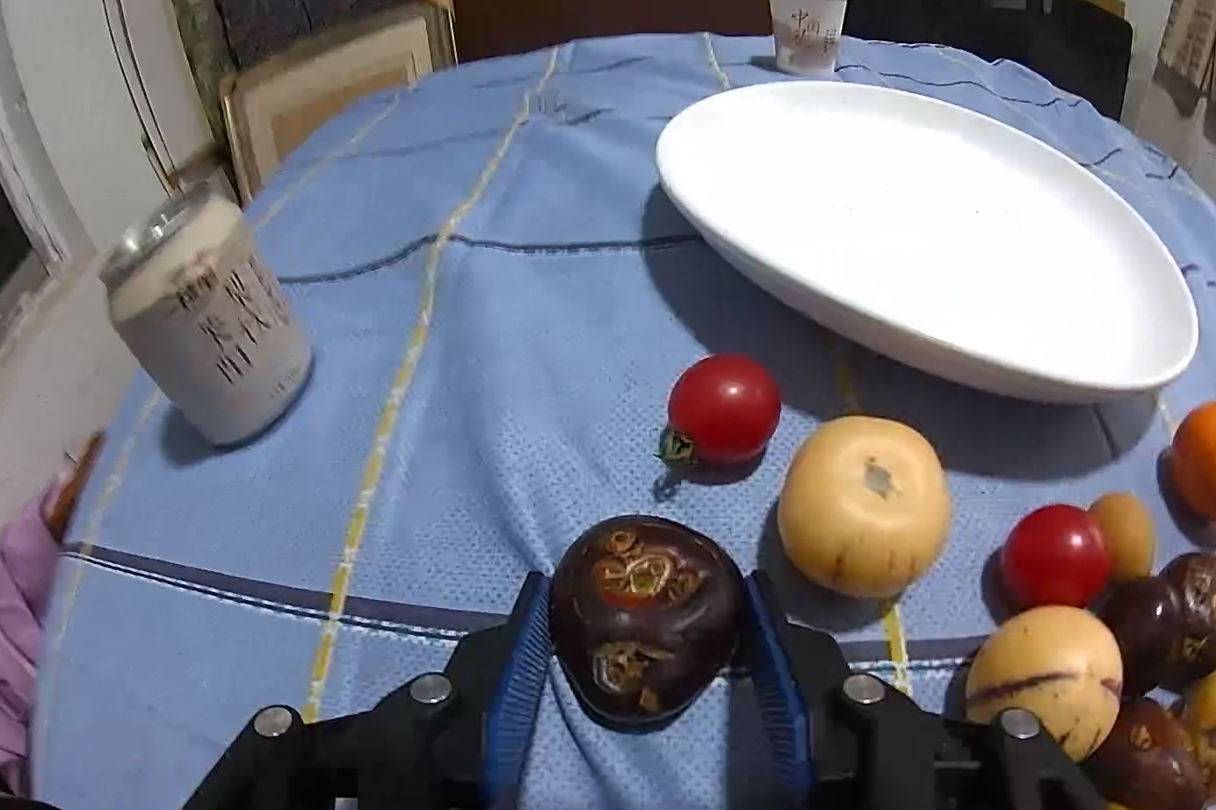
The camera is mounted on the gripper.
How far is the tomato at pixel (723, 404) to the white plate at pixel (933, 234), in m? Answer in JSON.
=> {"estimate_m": 0.156}
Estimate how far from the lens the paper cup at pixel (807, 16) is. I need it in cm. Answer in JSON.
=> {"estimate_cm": 32.1}
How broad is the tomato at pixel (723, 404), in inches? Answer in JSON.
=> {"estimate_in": 1.2}
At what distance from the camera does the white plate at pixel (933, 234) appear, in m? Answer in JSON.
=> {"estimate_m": 0.203}
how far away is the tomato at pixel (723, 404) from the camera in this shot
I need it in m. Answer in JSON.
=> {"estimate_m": 0.134}
